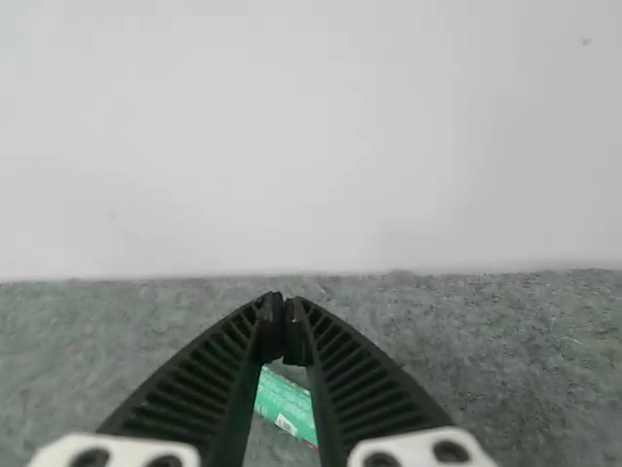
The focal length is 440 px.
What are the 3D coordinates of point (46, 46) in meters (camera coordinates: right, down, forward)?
(-0.109, -0.077, 0.185)

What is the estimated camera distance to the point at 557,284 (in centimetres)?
23.0

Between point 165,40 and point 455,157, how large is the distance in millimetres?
134

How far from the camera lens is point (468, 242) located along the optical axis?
0.788 feet

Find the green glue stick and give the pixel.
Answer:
(284, 403)

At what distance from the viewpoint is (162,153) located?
21.8cm

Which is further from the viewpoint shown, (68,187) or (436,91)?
(68,187)

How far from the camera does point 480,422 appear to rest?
191 millimetres

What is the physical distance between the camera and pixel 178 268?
0.28 metres

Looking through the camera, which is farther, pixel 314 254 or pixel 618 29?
pixel 314 254

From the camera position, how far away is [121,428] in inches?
3.17

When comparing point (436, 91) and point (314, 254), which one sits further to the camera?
point (314, 254)

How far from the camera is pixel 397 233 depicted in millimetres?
243

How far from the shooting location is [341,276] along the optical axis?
0.849ft

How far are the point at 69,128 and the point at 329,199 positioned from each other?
0.13 m

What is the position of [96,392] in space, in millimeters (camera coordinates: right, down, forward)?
(-112, 87, 237)

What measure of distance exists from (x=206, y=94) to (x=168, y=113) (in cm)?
2.2

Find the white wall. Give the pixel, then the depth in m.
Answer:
[311,127], 0.200 m

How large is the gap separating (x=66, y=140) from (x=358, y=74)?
5.81 inches
